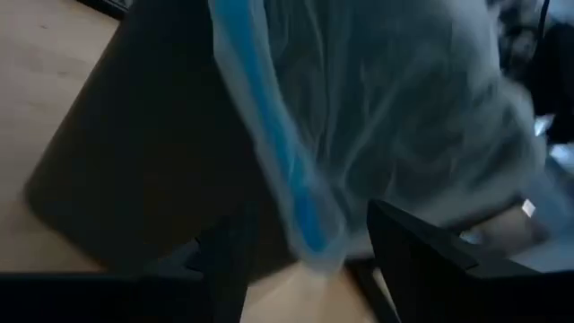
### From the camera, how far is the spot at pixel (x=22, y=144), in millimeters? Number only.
247

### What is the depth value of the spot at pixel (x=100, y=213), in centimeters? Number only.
20.6

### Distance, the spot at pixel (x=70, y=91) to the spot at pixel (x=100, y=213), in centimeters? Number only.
19.2

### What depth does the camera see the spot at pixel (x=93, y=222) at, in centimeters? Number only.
21.2

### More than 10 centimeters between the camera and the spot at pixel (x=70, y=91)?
Yes.

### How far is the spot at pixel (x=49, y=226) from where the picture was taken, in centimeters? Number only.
22.4

